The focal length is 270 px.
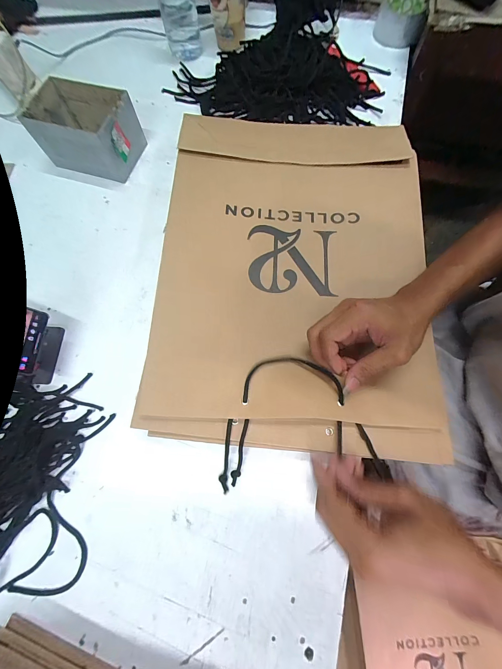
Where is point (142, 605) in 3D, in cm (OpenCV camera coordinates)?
(-11.3, 28.2, 28.5)

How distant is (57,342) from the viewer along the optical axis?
37.7 centimetres

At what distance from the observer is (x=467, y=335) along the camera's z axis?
1.104 ft

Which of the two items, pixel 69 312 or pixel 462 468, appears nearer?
pixel 462 468

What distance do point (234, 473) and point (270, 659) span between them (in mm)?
169

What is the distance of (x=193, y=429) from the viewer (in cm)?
30.3

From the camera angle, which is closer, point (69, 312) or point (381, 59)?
point (69, 312)

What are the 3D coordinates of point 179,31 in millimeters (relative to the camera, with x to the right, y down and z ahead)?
(-139, -585, 529)

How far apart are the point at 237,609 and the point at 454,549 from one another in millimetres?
219

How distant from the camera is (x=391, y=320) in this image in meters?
0.27

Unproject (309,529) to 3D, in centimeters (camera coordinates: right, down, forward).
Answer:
(6.4, 21.3, 29.9)

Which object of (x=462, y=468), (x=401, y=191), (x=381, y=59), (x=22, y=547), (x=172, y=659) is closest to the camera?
(x=172, y=659)

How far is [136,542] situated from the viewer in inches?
11.89

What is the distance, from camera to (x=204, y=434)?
0.988ft

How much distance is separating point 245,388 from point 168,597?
22.9cm

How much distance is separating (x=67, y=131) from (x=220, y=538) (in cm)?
58.0

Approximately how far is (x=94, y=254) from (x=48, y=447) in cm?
27.4

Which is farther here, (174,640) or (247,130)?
(247,130)

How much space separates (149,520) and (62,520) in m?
0.10

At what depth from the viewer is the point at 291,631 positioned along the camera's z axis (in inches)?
10.75

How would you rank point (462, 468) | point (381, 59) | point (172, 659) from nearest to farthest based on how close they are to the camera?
point (172, 659), point (462, 468), point (381, 59)

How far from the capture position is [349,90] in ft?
1.55

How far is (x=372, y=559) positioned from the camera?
200 mm
